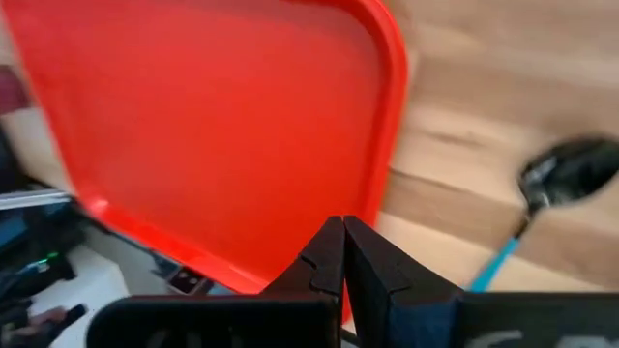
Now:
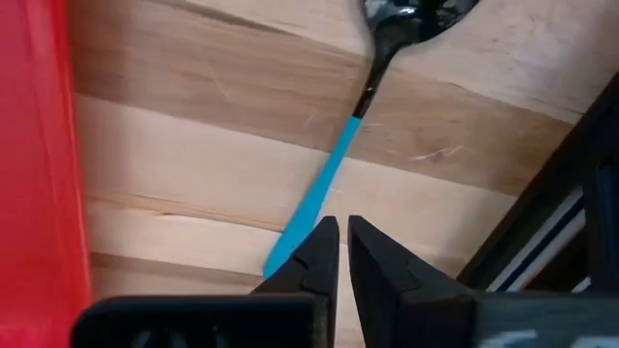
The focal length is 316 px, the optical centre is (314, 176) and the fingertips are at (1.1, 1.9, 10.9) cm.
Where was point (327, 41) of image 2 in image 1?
[499, 198]
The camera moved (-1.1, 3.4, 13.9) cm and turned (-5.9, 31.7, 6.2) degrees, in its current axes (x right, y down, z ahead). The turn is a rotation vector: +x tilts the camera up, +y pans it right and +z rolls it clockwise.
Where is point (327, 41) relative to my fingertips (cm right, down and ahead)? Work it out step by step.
Match in image 1: (499, 198)
Lens distortion: small
Corrected for the turn = (499, 198) rotated by (5.9, -31.7, -6.2) degrees = (306, 155)
Parallax in y = 155 − 41 = 114 px
Pixels from centre = 155 − 176 = -21 px
Depth = (focal length × move down − pixels from centre × move ahead) / parallax = (316 × 3.4 − (-21) × 13.9) / 114 = (1074.4 − (-291.9)) / 114 = 1366.3 / 114 = 12.0 cm
Right of the camera = (x − centre x) × depth / focal length = (327 − 314) × 12.0 / 316 = 0.5 cm
Down from the camera = (y − centre y) × depth / focal length = (41 − 176) × 12.0 / 316 = -5.1 cm
Offset = (right, down, depth) − fingertips = (0.5, -5.1, 12.0) − (1.1, 1.9, 10.9) = (-0.6, -7.0, 1.1) cm
Is that point where the fingertips would close? no
